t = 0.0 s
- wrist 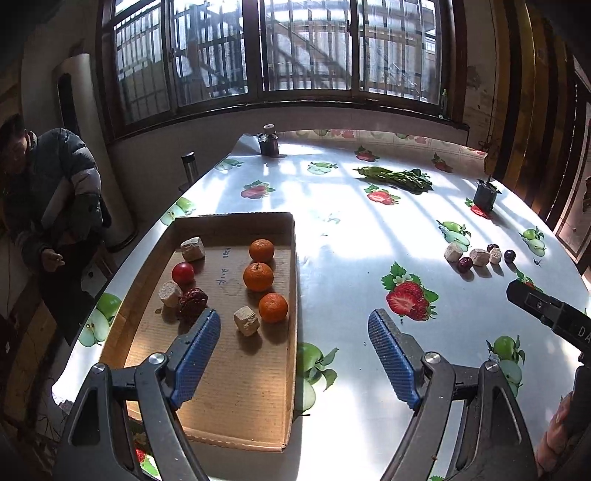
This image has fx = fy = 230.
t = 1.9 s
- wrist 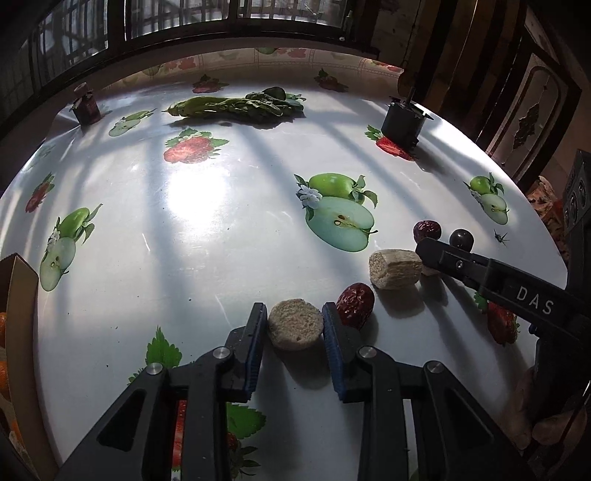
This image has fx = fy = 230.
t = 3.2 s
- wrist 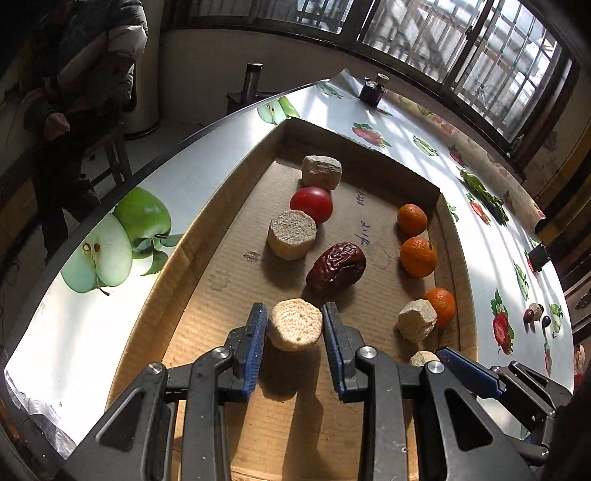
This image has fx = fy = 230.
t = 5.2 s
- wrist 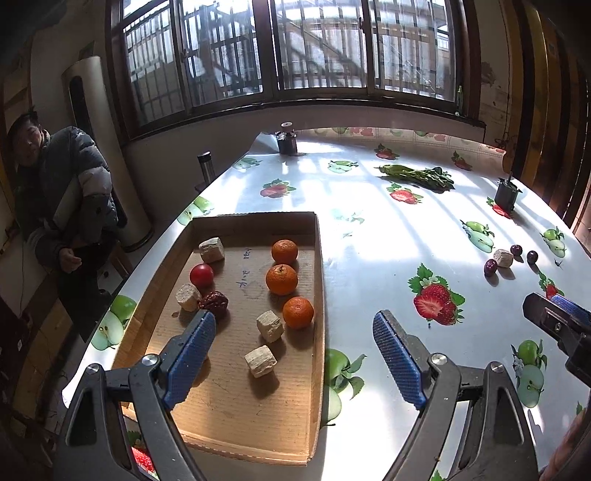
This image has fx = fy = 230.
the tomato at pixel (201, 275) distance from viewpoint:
261 millimeters
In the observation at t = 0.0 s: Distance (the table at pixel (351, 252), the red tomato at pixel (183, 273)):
231 millimeters
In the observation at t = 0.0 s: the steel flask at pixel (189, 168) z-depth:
1063 millimeters
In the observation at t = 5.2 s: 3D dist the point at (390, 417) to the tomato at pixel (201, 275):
256 millimeters
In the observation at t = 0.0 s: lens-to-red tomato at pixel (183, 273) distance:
264 millimeters
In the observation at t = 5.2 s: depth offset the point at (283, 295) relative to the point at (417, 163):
-291 millimeters
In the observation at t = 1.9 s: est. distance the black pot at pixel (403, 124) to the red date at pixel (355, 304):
274 millimeters
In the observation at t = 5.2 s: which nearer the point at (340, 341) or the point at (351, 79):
the point at (340, 341)
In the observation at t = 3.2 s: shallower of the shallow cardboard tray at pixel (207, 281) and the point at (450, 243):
the shallow cardboard tray at pixel (207, 281)
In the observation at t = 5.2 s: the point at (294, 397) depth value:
169 millimeters
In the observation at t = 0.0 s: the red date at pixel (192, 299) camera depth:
230 millimeters
